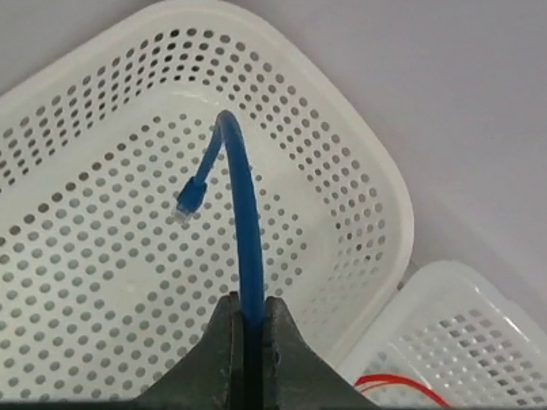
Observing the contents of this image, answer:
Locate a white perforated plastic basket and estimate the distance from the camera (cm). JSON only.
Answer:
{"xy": [26, 257], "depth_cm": 34.8}

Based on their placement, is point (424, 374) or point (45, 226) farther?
point (424, 374)

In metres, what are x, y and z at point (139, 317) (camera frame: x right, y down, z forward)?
(-0.093, 0.078, 0.362)

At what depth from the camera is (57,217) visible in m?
0.362

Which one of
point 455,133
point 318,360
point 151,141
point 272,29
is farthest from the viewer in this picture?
point 151,141

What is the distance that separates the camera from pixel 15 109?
294mm

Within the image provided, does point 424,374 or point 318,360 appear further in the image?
point 424,374

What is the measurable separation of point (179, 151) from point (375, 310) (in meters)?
0.188

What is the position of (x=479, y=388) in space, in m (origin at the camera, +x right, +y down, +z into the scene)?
(0.159, 0.142, 0.400)

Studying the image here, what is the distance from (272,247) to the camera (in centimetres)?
41.0

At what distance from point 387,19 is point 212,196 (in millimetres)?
176

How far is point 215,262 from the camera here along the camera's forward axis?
1.284 ft

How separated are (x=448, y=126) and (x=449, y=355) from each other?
0.174 m

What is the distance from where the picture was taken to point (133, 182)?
387mm

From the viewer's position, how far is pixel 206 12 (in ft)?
1.164

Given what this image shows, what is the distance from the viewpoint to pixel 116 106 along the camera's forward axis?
38.1 centimetres

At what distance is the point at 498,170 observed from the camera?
1.096ft

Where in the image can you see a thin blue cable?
(247, 216)

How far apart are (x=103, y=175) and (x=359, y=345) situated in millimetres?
214
